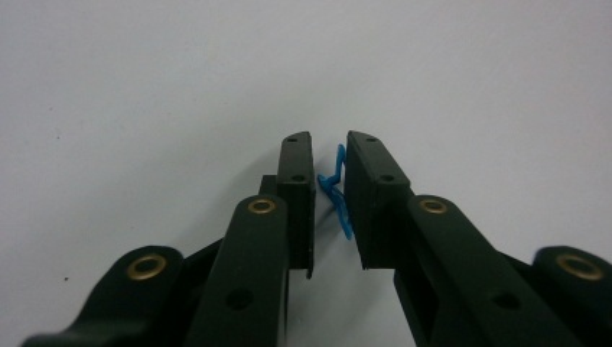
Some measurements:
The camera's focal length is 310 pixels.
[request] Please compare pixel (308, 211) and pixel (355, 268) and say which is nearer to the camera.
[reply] Pixel (308, 211) is the nearer one.
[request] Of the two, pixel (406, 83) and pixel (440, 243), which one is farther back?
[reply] Pixel (406, 83) is farther.
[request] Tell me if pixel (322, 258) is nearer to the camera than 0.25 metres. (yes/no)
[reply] Yes.
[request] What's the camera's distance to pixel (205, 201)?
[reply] It's about 0.110 metres away.
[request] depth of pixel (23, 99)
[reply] Pixel (23, 99) sits about 0.115 metres away.
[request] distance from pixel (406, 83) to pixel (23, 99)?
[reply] It comes to 0.150 metres.
